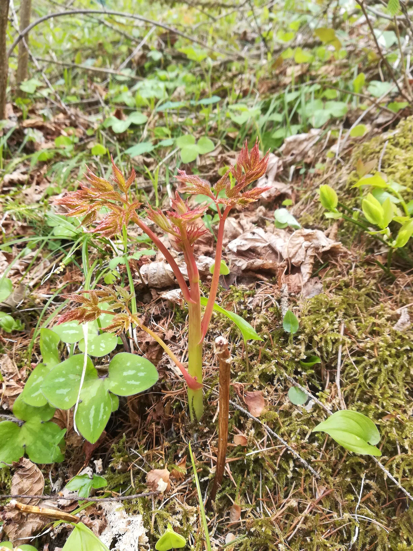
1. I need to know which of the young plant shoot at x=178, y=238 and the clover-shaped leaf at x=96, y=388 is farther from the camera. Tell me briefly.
The clover-shaped leaf, I'd say.
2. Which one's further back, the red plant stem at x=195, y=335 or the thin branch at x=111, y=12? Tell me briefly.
I think the thin branch.
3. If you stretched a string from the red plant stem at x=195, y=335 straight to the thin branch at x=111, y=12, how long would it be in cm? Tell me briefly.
About 54.8 centimetres apart.
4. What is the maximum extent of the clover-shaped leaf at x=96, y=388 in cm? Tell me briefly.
It comes to about 7.6 centimetres.
